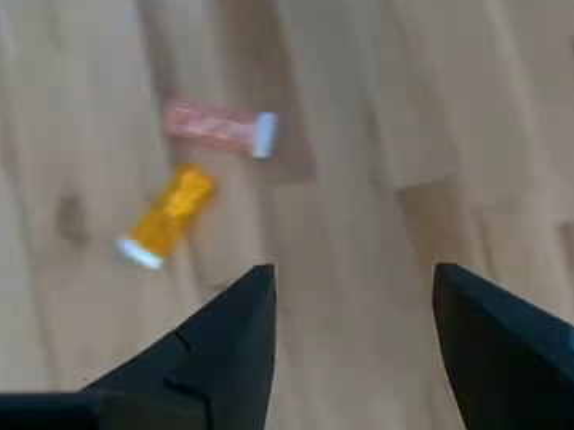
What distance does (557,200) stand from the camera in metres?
0.310

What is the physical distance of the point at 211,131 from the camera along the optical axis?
315 millimetres

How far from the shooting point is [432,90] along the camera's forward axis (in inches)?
12.50

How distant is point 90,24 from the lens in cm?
32.7

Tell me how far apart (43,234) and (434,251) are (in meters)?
0.235

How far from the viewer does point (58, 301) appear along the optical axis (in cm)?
31.6

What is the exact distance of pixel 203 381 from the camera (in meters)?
0.062

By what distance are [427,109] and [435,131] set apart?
15 mm

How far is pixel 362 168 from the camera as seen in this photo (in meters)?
0.315

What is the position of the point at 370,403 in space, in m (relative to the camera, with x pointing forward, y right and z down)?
(0.306, 0.049, 0.111)

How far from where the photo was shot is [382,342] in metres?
0.308

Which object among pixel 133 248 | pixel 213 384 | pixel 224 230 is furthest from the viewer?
pixel 224 230

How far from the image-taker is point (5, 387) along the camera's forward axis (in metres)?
0.313

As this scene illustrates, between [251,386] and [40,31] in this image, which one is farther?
[40,31]

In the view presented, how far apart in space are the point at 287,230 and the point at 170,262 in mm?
72

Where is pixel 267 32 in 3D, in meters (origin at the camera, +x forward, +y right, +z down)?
(0.324, -0.012, -0.115)

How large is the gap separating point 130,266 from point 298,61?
16.2cm

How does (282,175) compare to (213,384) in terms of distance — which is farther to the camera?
(282,175)

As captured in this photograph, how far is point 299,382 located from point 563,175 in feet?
0.672

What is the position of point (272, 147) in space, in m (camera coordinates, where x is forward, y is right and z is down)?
(0.317, -0.008, -0.041)

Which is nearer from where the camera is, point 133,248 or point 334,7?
point 133,248

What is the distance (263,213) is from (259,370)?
231mm

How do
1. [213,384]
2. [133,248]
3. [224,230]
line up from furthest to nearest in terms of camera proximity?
[224,230], [133,248], [213,384]
